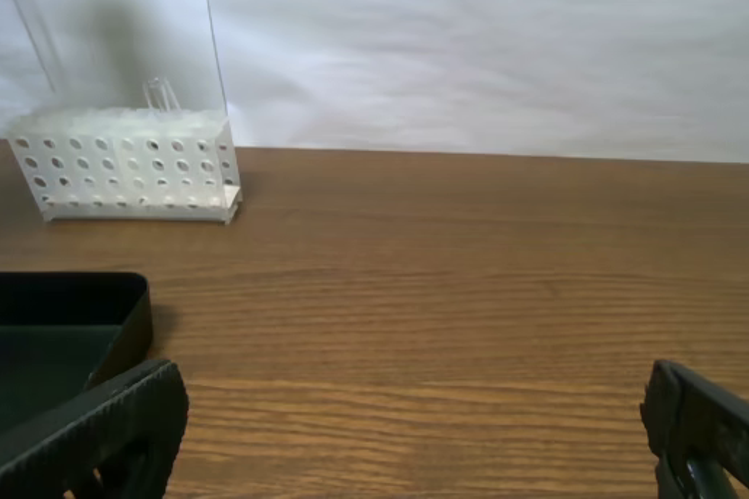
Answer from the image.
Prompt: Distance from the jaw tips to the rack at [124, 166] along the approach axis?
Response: 33.6 cm

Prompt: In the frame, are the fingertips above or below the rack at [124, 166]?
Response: below

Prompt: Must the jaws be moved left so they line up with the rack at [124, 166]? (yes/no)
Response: yes

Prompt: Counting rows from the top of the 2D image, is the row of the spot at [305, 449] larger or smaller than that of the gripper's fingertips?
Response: larger

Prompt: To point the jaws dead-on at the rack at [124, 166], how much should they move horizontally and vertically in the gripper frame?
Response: left: 27.1 cm / down: 7.0 cm

